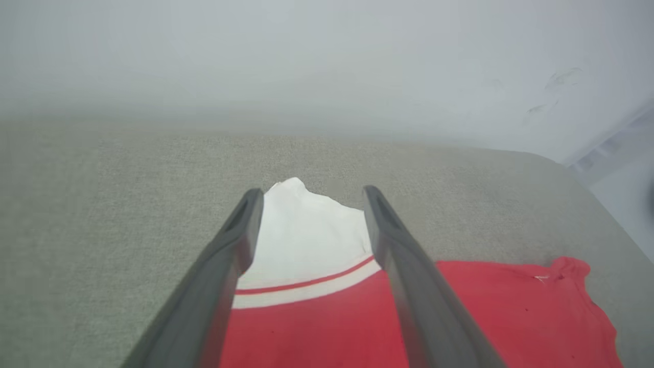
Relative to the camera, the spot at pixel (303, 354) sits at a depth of 18.5 centimeters.
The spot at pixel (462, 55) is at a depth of 48.8 centimeters.
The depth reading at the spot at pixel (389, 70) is 48.2 centimeters.
